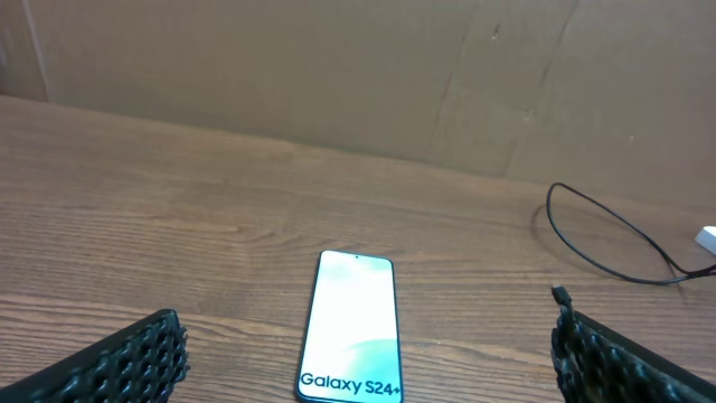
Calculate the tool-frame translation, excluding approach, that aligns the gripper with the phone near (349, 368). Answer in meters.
0.006 to the left and 0.151 down
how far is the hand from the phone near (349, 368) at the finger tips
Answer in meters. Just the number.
0.187
